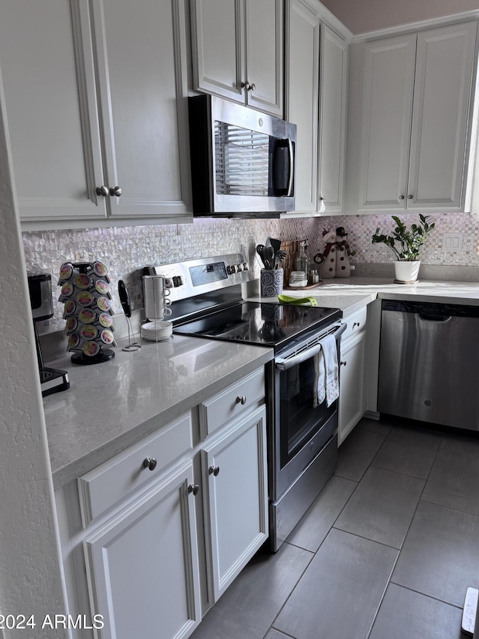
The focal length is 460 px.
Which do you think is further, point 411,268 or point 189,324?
point 411,268

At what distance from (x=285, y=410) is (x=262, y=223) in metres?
1.37

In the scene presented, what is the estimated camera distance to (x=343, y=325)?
2.35 metres

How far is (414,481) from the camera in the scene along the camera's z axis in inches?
95.1

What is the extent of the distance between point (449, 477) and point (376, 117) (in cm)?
223

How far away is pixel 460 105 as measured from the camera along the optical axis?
277 centimetres

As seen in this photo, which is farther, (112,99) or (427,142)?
(427,142)

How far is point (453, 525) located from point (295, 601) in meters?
0.85

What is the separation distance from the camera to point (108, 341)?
1.57 meters

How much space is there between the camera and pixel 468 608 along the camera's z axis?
5.31ft

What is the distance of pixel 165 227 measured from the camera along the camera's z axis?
2.06 m

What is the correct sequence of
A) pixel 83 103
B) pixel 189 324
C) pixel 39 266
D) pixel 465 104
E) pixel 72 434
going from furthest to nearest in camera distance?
pixel 465 104, pixel 189 324, pixel 39 266, pixel 83 103, pixel 72 434

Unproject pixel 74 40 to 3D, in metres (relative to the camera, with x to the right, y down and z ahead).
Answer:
(-0.44, -0.75, 1.25)

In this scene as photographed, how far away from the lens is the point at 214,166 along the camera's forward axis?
1706 mm

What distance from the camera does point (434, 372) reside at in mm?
2812

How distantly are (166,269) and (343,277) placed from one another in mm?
1824

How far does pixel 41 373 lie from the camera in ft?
4.30

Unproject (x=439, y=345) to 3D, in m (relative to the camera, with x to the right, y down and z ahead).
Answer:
(1.19, 0.16, 2.76)

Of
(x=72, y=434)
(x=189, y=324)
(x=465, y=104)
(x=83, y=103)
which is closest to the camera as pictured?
(x=72, y=434)

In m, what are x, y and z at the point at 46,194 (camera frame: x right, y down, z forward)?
(-0.51, -0.33, 1.23)

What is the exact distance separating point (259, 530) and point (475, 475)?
1338mm

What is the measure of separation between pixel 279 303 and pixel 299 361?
2.41 ft

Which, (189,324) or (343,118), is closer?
(189,324)
